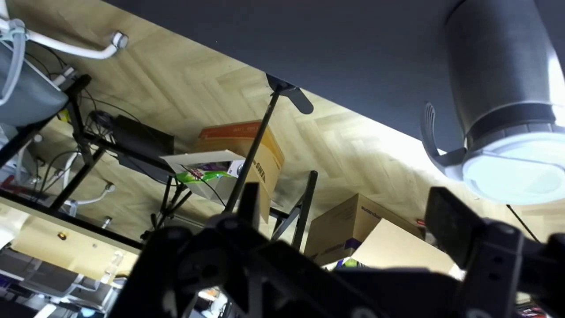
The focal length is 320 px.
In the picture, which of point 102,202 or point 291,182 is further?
point 102,202

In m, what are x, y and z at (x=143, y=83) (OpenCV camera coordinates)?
(-0.745, -0.409, 1.719)

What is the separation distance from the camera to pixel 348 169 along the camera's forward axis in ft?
5.98

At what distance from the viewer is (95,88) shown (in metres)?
1.85

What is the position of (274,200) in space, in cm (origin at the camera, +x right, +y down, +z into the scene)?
(-6.6, 27.7, 226.1)

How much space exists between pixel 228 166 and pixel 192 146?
1.717ft

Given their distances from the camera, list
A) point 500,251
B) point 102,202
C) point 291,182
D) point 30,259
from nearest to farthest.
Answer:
1. point 500,251
2. point 291,182
3. point 102,202
4. point 30,259

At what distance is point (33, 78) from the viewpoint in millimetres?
1220

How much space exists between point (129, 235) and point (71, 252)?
2.28m

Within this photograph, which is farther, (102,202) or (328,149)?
(102,202)

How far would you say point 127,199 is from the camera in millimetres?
2919

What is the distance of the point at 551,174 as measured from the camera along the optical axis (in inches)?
9.45

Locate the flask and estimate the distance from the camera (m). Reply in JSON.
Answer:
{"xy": [497, 61], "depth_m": 0.284}

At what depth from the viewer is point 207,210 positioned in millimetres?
2675

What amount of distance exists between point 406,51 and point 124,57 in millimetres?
1538

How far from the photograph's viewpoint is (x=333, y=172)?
1.87 m

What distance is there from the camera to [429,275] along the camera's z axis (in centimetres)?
9.5

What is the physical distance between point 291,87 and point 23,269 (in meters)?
3.56
